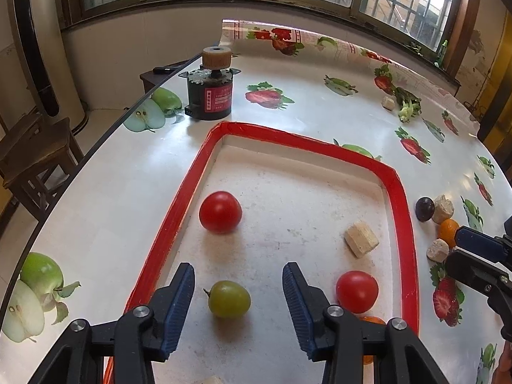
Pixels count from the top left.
Prompt: From the camera's viewpoint, should the red tomato near (219, 213) be moved right or left to close the sideways gap to the orange fruit near (367, 360)?
Response: right

Prompt: Would nudging the small chunk near (361, 240) leftward in the camera's view give it more room from the red tomato near (219, 213)?
Response: no

Prompt: Seen from the reverse side of a transparent slide of this photo, which side of the small chunk near (361, 240) is the green grape near (229, 301) on: right or left?
Response: right

Prompt: If you cut the photo vertically between the orange fruit near (367, 360) and the green grape near (229, 301), would the green grape near (229, 301) be on the right-hand piece?
Response: no

